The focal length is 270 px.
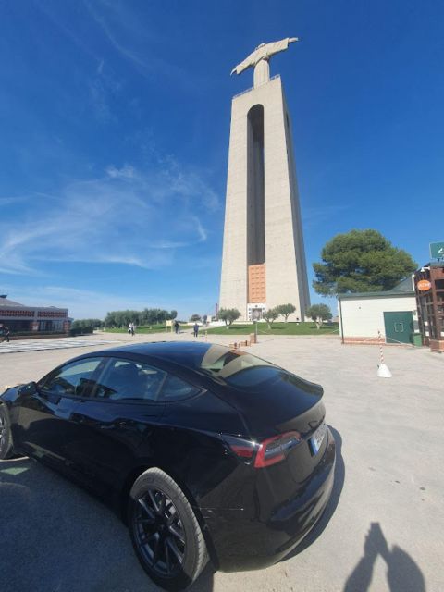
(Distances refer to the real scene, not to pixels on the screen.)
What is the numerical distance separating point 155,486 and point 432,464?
3443 millimetres

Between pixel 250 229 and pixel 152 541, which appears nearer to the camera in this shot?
pixel 152 541

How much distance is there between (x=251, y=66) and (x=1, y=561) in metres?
89.1

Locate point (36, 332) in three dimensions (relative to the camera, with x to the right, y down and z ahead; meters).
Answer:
(-24.94, 4.91, 36.75)

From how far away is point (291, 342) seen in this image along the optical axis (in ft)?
69.9

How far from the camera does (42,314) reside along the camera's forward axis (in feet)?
132

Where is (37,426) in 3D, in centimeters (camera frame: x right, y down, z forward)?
(-201, 143, 298)

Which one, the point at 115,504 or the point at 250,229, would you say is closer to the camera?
the point at 115,504

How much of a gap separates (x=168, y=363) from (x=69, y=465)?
4.57 ft

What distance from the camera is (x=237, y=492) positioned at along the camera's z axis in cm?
165

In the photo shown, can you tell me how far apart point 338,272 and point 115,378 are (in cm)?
4601

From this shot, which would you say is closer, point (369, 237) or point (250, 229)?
point (369, 237)

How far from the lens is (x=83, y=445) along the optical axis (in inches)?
97.2

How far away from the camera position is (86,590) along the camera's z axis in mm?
1801

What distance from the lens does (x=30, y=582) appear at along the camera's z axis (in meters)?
1.85

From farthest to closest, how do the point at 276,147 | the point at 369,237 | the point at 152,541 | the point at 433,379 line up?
1. the point at 276,147
2. the point at 369,237
3. the point at 433,379
4. the point at 152,541

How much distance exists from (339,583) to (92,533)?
1.94 metres

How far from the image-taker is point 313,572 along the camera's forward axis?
1.92m

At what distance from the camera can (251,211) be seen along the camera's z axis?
6041 cm

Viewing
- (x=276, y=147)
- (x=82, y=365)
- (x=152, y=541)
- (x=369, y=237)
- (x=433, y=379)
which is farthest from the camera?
(x=276, y=147)

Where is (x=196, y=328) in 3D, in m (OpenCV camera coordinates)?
(-2.84, 3.66, 30.47)

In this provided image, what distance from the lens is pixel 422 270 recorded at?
51.9 ft

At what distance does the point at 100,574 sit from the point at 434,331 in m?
17.6
